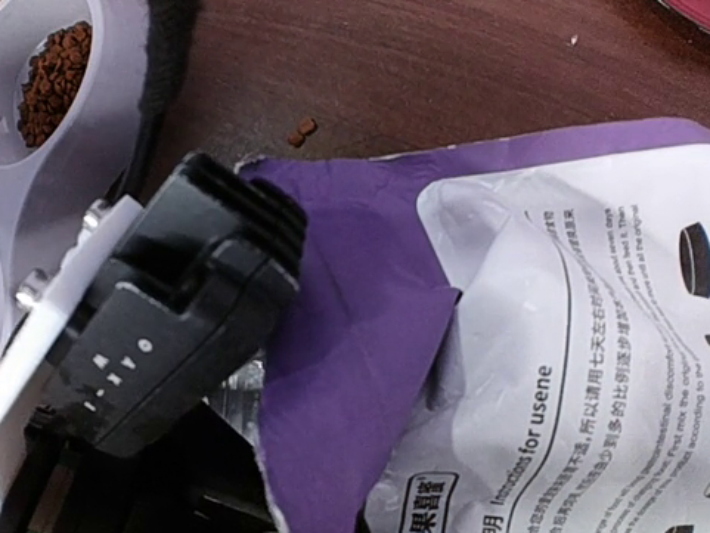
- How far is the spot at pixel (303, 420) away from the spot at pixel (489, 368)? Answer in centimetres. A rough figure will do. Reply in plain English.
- The spot at pixel (489, 368) lies at a distance from the spot at pixel (303, 420) of about 4 cm.
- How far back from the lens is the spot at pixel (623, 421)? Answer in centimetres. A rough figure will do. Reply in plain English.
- From where the picture was taken, the spot at pixel (623, 421) is about 8 cm away.
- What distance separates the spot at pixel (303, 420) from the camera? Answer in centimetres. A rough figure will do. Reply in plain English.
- The distance from the camera to the spot at pixel (303, 420) is 7 cm.
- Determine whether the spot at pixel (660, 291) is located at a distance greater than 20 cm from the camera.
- No.
